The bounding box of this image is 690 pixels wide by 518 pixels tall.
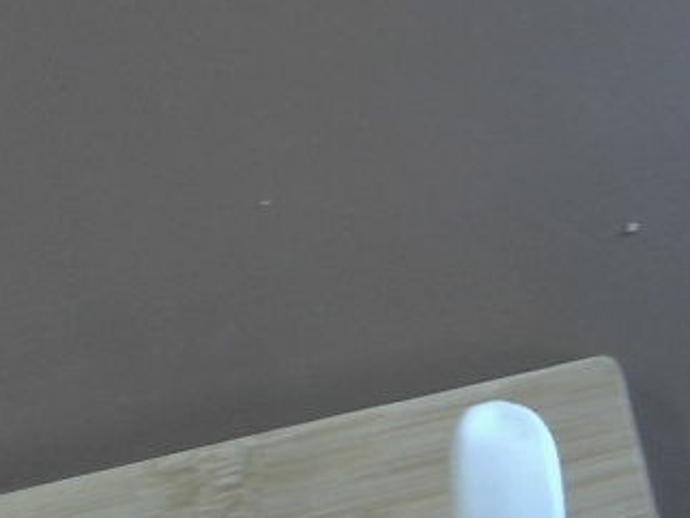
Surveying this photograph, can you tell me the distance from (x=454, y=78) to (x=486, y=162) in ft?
0.07

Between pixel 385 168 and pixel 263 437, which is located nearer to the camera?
pixel 263 437

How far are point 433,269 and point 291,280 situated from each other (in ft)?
0.11

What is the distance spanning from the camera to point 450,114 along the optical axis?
23.7cm

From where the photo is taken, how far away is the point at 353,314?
0.753 feet

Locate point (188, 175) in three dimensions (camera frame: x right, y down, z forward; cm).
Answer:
(-3.6, -2.0, 23.6)

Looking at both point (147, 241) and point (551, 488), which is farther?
point (147, 241)

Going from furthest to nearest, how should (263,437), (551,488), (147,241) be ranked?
1. (147,241)
2. (263,437)
3. (551,488)

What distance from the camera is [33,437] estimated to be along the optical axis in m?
0.23

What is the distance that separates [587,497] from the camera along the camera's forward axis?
209mm

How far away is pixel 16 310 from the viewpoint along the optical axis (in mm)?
232

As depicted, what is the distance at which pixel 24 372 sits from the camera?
0.23m

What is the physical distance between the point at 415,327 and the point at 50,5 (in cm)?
11.7

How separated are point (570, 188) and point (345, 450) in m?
0.08

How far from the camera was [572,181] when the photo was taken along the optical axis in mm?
234

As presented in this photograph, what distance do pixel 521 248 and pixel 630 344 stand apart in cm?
3.3

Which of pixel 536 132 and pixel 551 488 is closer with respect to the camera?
pixel 551 488

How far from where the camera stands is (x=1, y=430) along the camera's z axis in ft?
0.75

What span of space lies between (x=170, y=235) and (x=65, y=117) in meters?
0.04

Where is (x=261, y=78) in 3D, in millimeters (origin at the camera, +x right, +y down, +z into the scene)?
(-20, -43, 240)

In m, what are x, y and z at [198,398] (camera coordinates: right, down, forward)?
(-0.032, 0.030, 0.227)

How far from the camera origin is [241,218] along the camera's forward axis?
234mm

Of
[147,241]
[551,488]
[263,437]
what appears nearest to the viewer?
[551,488]
